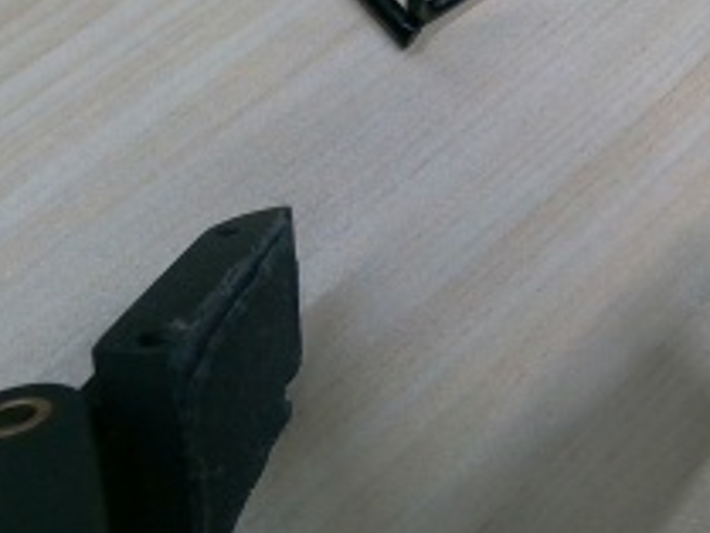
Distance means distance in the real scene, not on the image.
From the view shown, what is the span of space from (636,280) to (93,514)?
8.8 cm

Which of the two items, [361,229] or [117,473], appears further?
[361,229]

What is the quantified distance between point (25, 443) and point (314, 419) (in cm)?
5.3

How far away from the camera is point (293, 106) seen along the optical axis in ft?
0.424

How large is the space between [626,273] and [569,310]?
0.012 meters

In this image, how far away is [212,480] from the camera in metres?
0.074

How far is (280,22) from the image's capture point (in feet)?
0.441

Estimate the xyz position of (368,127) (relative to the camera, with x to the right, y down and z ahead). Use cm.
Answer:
(0.3, -2.4, 12.7)

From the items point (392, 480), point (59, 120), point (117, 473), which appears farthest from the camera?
point (59, 120)

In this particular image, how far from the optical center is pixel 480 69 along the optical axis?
12.9 cm

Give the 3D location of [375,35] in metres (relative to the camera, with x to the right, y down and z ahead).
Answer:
(0.004, -0.042, 0.132)

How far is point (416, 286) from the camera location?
11.9cm

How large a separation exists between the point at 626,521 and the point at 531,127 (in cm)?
6.5

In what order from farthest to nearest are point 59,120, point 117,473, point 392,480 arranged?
point 59,120 → point 392,480 → point 117,473

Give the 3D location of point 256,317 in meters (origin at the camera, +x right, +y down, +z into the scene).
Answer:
(-0.010, 0.005, 0.082)

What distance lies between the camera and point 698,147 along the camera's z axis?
0.399 feet

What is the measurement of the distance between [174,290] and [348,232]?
1.90 inches

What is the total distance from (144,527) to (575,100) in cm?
9.5

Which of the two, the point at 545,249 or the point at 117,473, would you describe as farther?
the point at 545,249

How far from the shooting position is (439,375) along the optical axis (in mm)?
115

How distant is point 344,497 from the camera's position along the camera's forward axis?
111 millimetres

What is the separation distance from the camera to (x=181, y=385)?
0.225 ft
